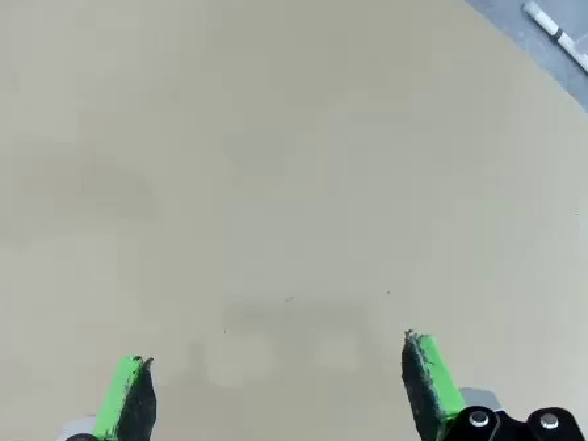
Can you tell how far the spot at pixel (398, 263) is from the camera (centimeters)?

About 28.1 centimeters

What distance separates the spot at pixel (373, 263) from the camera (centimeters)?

About 27.8 centimeters

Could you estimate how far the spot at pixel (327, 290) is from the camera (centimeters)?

About 27.0 centimeters

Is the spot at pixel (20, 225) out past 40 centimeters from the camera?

No

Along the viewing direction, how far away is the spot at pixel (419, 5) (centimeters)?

About 31.5 centimeters

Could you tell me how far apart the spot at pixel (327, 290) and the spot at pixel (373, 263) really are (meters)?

About 0.033 meters

